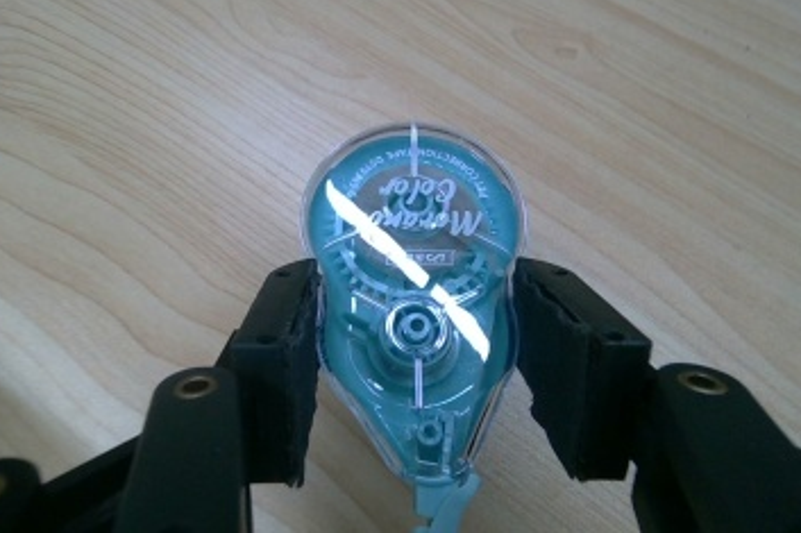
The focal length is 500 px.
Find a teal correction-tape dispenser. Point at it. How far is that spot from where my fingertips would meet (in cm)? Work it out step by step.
Where the fingertips would meet: at (412, 289), depth ≈ 11.2 cm
Teal correction-tape dispenser: at (411, 202), depth ≈ 9.7 cm
Forward = object depth − fingertip depth = 9.7 − 11.2 = -1.5 cm
Right of the fingertips ≈ -0.1 cm
Down from the fingertips ≈ -1.8 cm
Straight-line distance = √(forward² + right² + down²) = √((-1.5)² + (-0.1)² + (-1.8)²) = 2.3 cm
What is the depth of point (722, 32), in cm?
21.0
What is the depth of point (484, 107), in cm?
19.1
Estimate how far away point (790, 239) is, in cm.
17.1
